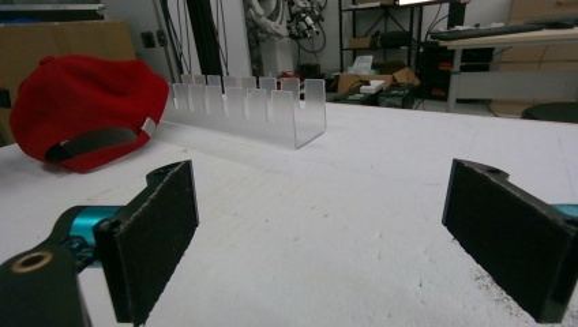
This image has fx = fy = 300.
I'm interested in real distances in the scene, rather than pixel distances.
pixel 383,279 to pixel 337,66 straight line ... 337.6 cm.
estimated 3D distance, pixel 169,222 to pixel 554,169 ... 30.8 cm.
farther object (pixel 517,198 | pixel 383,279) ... Pixel 383,279.
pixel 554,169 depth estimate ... 24.9 cm.
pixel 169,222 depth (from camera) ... 8.0 cm.
